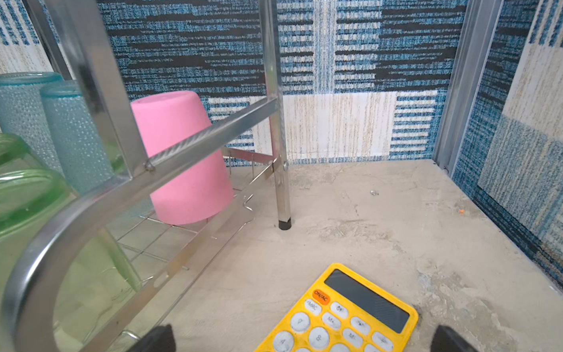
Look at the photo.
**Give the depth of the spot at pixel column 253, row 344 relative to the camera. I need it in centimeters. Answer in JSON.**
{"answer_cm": 21.5}

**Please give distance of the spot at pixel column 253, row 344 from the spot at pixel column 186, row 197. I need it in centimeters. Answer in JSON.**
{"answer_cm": 13.5}

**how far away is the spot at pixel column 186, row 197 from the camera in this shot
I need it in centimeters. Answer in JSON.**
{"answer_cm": 25.8}

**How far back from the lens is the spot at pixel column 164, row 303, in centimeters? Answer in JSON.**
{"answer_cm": 25.6}

